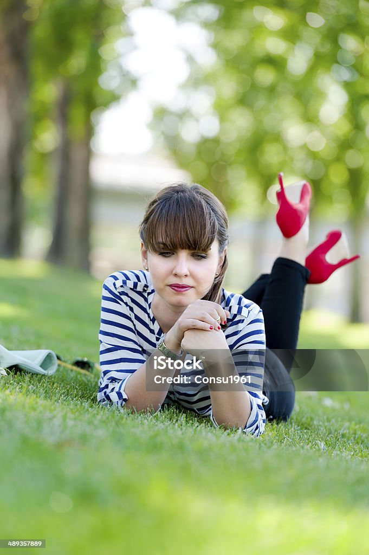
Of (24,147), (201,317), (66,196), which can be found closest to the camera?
(201,317)

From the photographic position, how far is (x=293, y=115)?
18.5m

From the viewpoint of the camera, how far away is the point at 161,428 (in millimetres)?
2252

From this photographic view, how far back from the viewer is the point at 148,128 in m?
23.8

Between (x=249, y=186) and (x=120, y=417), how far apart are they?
23142 millimetres

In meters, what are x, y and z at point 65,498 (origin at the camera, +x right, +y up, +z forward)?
(-0.28, -0.51, 1.47)

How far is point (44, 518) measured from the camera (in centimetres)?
137

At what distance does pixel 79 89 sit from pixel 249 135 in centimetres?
758

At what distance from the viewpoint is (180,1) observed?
13.1 metres

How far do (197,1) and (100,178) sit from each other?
66.0 feet

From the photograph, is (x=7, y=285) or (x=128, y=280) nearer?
(x=128, y=280)

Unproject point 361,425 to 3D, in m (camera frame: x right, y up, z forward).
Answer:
(1.09, -0.91, 3.92)

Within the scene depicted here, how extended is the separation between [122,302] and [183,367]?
429 mm

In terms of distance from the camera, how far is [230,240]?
3.09 m

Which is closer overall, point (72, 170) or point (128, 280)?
point (128, 280)

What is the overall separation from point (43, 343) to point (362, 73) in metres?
8.60

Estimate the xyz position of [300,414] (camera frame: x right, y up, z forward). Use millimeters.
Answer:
(694, -822, 3816)

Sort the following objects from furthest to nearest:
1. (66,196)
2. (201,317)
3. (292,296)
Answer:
(66,196) → (292,296) → (201,317)

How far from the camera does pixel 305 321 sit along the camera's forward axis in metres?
15.9

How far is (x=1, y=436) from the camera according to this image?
1.82 meters

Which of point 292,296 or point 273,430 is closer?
point 273,430

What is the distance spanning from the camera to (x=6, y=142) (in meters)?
13.1

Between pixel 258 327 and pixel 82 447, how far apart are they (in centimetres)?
128
